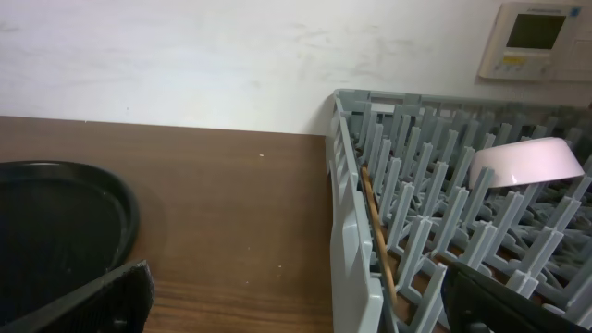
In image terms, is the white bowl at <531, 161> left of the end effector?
No
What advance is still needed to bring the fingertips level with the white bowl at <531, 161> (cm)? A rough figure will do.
Around 23 centimeters forward.
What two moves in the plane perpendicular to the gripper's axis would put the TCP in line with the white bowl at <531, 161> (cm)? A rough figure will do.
Move 26 centimeters right and 6 centimeters down.
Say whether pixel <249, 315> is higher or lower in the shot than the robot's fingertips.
In the shot, pixel <249, 315> appears lower than the robot's fingertips.
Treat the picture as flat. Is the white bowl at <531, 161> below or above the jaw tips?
In the picture, the white bowl at <531, 161> is above the jaw tips.
